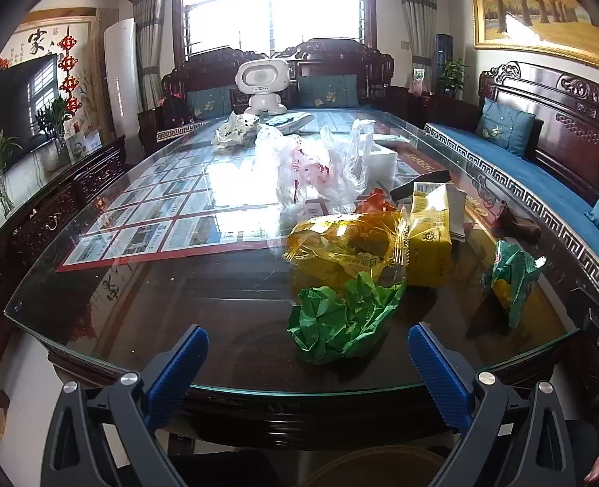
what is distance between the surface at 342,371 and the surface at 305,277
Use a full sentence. The distance of the surface at 342,371 from the surface at 305,277 is about 0.093 meters.
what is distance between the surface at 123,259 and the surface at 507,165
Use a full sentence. The distance of the surface at 123,259 from the surface at 507,165 is about 1.359 meters.
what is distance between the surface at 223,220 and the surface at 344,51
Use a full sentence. The distance of the surface at 223,220 from the surface at 344,51 is about 2.265 meters.
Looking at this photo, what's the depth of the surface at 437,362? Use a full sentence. Looking through the camera, the surface at 437,362 is about 0.075 meters away.
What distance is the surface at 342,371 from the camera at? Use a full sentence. The surface at 342,371 lies at roughly 0.147 meters from the camera.
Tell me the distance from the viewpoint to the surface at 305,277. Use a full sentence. The surface at 305,277 appears at a camera distance of 0.220 meters.
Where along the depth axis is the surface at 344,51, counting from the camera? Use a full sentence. The camera sees the surface at 344,51 at a depth of 1.715 meters.
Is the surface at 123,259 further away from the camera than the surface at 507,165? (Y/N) N
